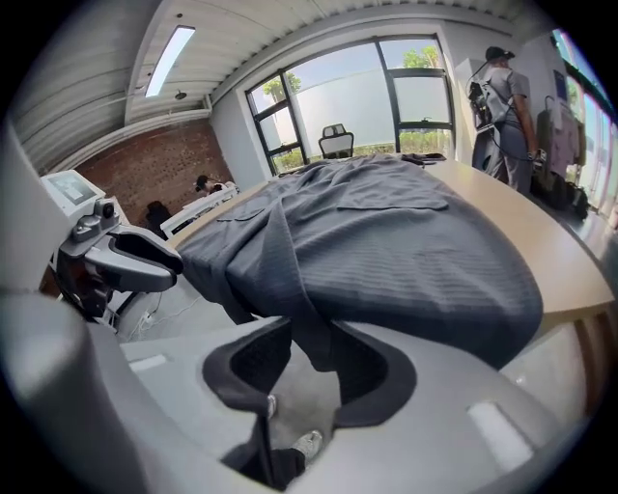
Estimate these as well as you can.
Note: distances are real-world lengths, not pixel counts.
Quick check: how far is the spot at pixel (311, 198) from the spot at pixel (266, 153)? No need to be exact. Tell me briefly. Best guess: 3.4 metres.
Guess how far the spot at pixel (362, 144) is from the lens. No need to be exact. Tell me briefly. Around 2.1 metres.
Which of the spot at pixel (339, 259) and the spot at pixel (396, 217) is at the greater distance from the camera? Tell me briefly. The spot at pixel (396, 217) is further.
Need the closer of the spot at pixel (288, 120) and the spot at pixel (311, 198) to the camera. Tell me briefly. Going with the spot at pixel (311, 198).
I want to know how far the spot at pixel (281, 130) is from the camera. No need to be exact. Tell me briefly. Looks like 2.4 metres.
